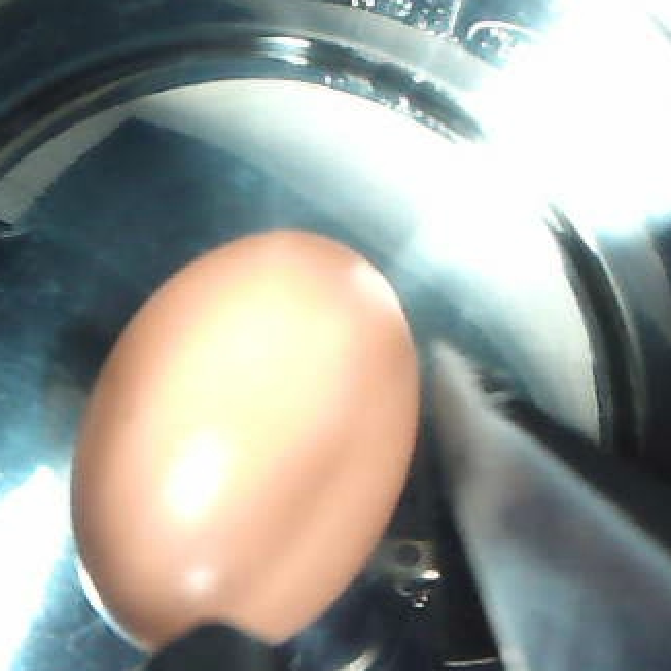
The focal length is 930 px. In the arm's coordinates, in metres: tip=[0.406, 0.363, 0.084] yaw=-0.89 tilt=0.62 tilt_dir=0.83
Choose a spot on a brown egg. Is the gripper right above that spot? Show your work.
Brown egg: at (250, 435)
Spot straight below the gripper: (200, 386)
Error right in the image ≈ 0.009 m
Error up in the image ≈ -0.007 m
Image right, in the arm's axes = (cos(yaw), sin(yaw)) = (cos(-0.89), sin(-0.89)) = (0.629, -0.777)
Image up, in the arm's axes = (-sin(yaw), cos(yaw)) = (0.777, 0.629)
Move = error right × image right + error up × image up = 0.009 × (0.629, -0.777) + (-0.007) × (0.777, 0.629) = (0.000, -0.011) m
Target = tip + move = (0.406, 0.363) + (0.000, -0.011) = (0.406, 0.352) m
Distance to move = √(0.000² + (-0.011)²) = 0.011 m
Lined up (within 0.02 m)? 0.011 < 0.02, so yes
